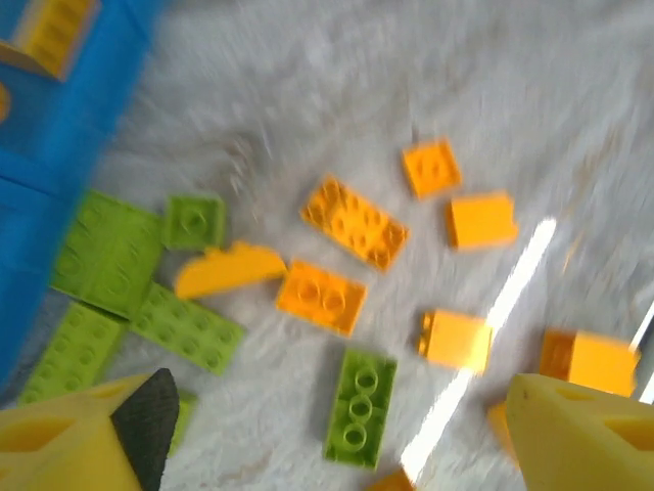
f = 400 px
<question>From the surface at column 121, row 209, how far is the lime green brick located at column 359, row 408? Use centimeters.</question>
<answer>18.8cm</answer>
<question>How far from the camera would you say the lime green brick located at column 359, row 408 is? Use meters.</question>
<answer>0.234m</answer>
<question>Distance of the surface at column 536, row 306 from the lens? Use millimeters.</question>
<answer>265mm</answer>
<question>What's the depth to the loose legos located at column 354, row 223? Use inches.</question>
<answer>9.7in</answer>
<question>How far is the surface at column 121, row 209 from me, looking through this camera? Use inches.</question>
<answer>9.7in</answer>
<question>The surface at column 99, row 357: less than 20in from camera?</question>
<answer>yes</answer>
